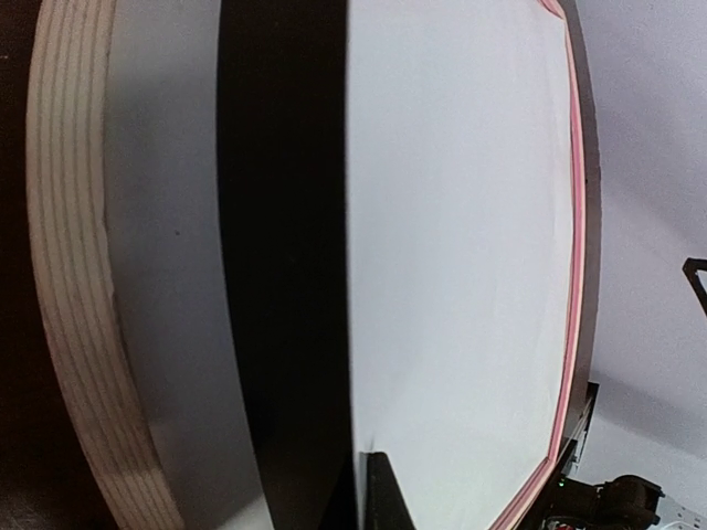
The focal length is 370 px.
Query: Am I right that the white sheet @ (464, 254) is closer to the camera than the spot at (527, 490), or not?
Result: yes
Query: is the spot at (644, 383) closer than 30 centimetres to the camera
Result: no
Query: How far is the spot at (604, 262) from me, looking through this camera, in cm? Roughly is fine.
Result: Looks like 48 centimetres.
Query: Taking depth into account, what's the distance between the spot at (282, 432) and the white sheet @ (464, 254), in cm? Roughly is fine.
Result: roughly 10 centimetres
